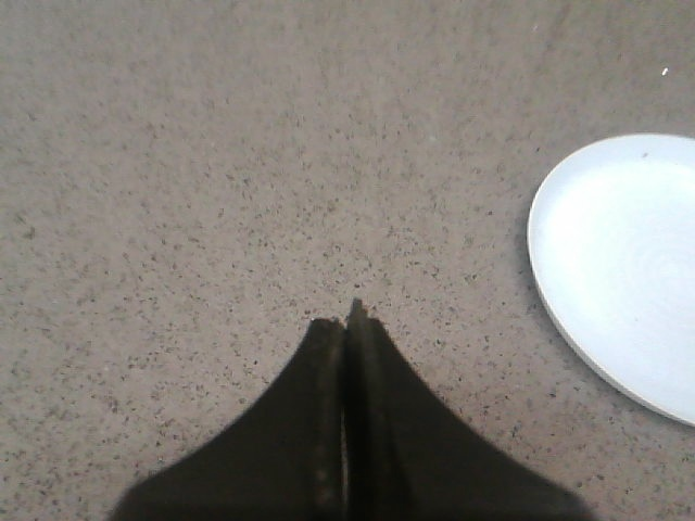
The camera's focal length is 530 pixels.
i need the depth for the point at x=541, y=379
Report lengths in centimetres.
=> 26.9
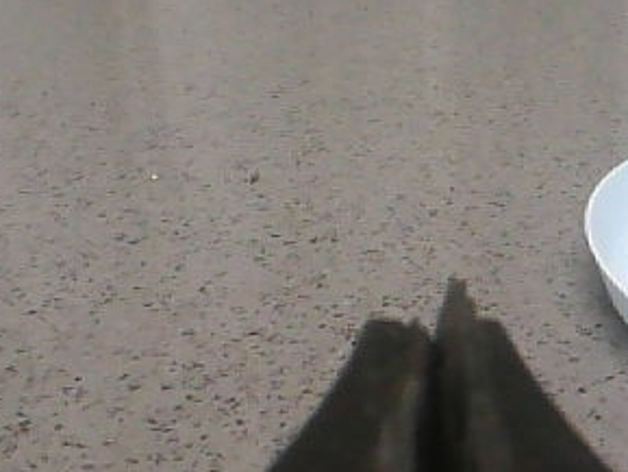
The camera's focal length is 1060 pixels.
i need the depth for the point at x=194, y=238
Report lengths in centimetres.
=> 36.2
